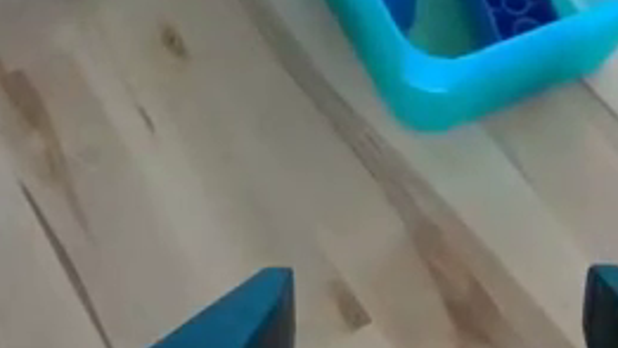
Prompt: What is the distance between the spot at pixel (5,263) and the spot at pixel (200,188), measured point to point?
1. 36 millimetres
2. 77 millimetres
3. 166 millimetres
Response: 2

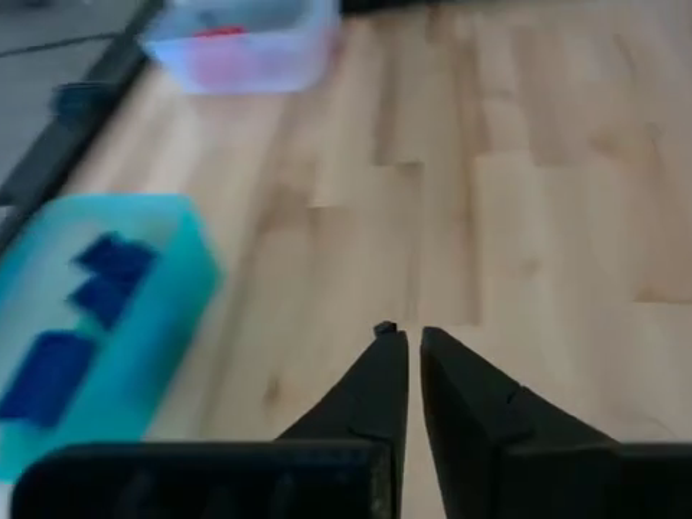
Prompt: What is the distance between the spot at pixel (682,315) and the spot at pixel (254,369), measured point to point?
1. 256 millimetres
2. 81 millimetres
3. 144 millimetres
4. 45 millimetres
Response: 1

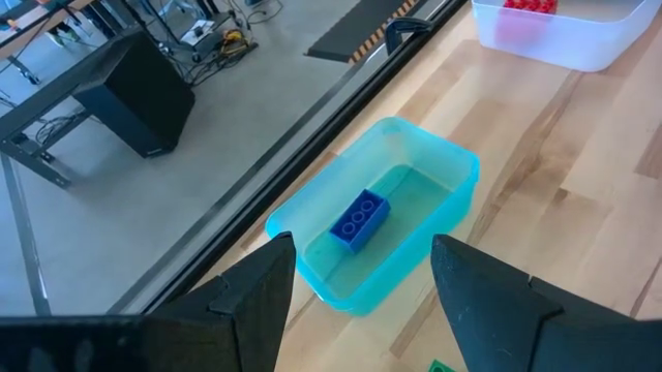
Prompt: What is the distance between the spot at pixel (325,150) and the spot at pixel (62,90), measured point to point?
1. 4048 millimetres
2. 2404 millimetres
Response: 2

